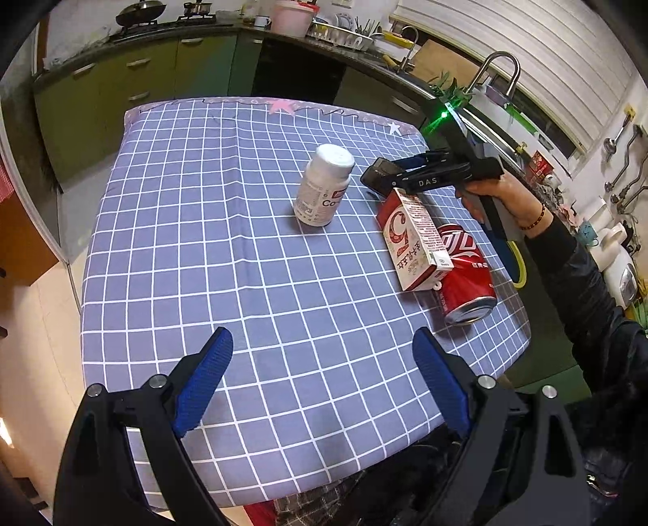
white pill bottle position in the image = <324, 186>
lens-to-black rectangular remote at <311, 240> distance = no black rectangular remote visible
